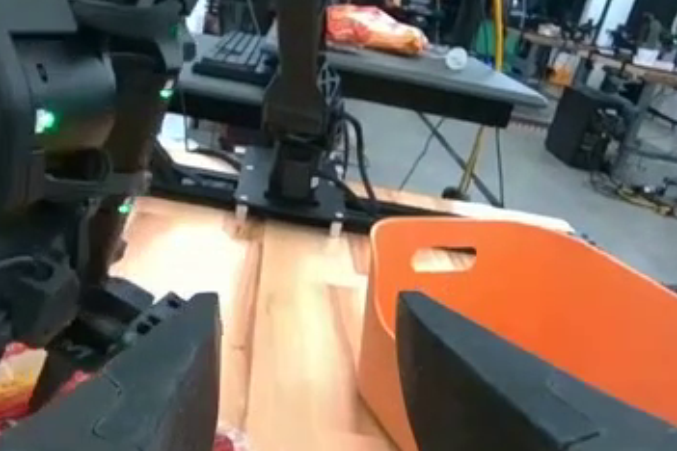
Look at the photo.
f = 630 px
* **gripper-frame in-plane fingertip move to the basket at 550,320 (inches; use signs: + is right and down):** (+8.7, +7.8)
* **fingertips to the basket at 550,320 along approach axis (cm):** 33.0
